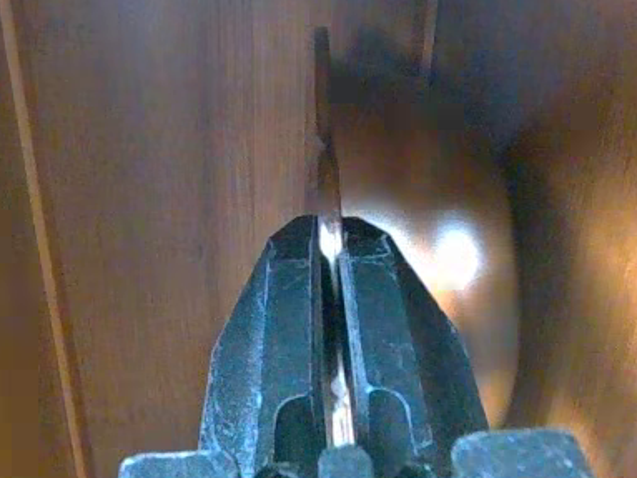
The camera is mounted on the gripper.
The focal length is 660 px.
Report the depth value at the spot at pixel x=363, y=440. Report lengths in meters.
The depth is 0.075 m.
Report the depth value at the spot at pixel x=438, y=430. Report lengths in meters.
The depth is 0.072 m.
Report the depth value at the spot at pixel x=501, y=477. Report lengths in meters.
The depth is 0.065 m.
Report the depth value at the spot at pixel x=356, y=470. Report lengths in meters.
The depth is 0.065 m.
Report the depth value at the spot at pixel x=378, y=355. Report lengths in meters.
The depth is 0.077 m.
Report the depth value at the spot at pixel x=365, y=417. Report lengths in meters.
The depth is 0.075 m.
